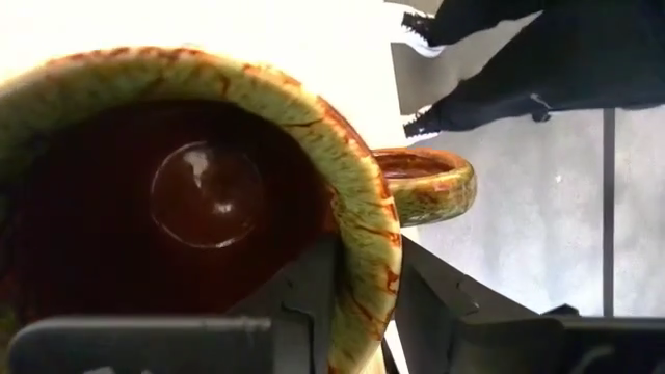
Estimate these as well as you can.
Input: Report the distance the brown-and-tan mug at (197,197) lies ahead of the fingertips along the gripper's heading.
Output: 1.5 inches
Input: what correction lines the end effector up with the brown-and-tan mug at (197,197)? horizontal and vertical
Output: Left 2.7 inches and up 0.1 inches
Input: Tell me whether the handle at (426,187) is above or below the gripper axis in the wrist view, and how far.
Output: Up 0.8 inches
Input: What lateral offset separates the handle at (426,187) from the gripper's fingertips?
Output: Right 0.7 inches
